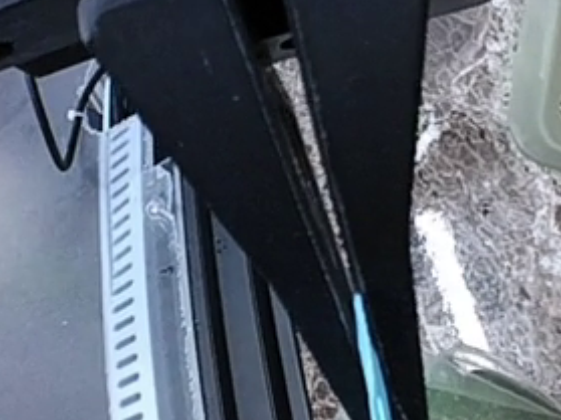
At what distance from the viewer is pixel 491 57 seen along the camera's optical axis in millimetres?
281

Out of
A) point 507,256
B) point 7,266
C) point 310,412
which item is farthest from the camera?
point 7,266

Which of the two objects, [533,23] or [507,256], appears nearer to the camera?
[533,23]

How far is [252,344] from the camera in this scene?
0.309 m

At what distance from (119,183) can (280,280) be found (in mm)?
339

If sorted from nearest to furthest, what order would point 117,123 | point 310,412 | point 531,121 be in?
point 531,121 → point 310,412 → point 117,123

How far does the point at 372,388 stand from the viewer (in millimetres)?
98

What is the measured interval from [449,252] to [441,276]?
0.010 meters

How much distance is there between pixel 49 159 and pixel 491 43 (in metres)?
0.341

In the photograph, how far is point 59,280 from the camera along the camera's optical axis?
430 mm

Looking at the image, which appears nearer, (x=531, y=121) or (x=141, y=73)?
(x=141, y=73)

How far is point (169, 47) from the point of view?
0.282 feet

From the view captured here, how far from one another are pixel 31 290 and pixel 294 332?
231 millimetres

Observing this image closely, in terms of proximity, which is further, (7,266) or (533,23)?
(7,266)

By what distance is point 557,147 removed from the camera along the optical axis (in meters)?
0.158

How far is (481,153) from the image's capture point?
268 mm

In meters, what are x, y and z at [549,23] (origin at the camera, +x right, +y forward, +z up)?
(0.073, 0.172, 0.050)

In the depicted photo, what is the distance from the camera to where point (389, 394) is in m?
0.100

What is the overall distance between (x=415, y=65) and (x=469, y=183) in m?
0.190

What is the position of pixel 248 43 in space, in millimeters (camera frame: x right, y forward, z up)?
(-4, 88, 22)

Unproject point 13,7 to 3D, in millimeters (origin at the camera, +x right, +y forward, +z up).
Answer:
(-38, 88, 27)

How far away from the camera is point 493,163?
10.37 inches

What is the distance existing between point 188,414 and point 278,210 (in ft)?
0.820
